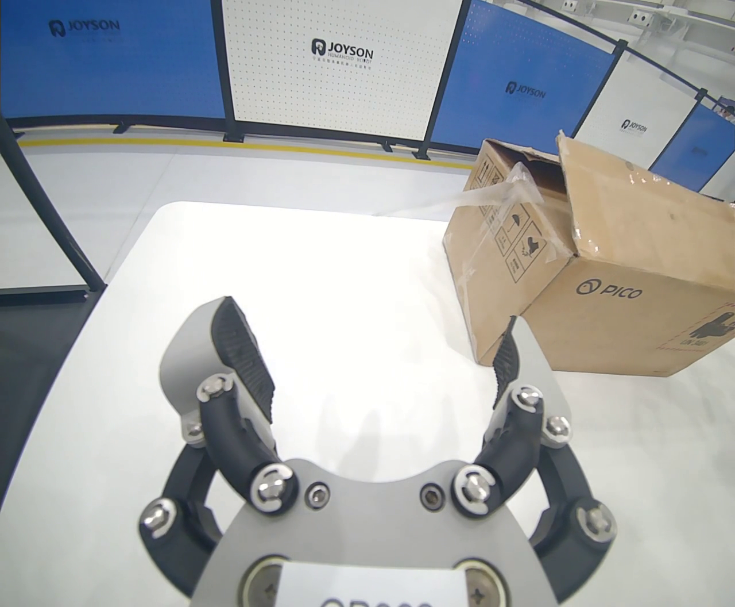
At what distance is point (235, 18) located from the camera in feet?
4.771

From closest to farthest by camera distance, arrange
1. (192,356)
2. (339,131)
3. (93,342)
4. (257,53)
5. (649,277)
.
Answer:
1. (192,356)
2. (649,277)
3. (93,342)
4. (257,53)
5. (339,131)

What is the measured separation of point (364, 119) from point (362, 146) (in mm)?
209

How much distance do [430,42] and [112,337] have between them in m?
2.463

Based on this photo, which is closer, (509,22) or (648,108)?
(509,22)

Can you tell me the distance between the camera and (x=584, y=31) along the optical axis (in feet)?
6.110

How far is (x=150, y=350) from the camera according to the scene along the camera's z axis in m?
0.256

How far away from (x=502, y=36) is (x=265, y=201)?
81.07 inches

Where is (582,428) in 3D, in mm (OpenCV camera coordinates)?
(220, 132, 280)

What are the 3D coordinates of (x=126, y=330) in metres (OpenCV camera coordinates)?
(-0.250, 0.026, 0.264)

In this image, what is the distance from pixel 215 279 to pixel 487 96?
2.673 metres

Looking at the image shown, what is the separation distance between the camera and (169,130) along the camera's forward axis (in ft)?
5.947

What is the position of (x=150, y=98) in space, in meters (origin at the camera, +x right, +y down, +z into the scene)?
(-1.432, -1.313, 1.619)

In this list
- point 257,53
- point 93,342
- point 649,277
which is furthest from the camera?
point 257,53

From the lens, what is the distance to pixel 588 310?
0.234 metres

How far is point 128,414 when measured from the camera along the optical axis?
218mm

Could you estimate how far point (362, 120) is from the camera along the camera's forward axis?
2.076 metres

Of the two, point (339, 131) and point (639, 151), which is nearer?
point (339, 131)

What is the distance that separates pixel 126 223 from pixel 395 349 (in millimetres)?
1531

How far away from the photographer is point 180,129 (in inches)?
72.52

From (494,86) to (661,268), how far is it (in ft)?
8.600

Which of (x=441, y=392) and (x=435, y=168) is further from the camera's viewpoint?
(x=435, y=168)

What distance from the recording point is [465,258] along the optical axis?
359 mm
